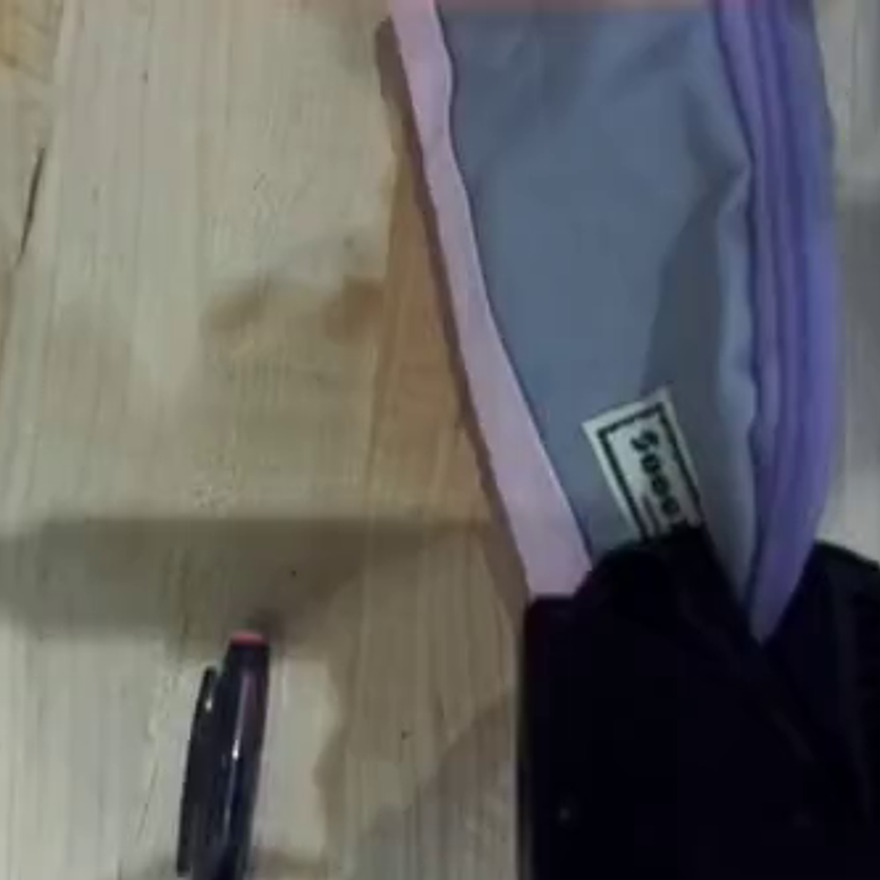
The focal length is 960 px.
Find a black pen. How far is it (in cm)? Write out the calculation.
Pixel: (228, 728)
Opposite edges: (185, 787), (254, 795)
Apparent span = √((254 − 185)² + (795 − 787)²) = 69 px
Physical span ≈ 1.6 cm
Depth = focal length × physical span ÷ apparent span = 960 × 1.6 ÷ 69 = 22.3 cm
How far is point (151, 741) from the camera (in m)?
0.23
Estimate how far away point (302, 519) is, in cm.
24.4
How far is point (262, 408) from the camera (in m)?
0.25
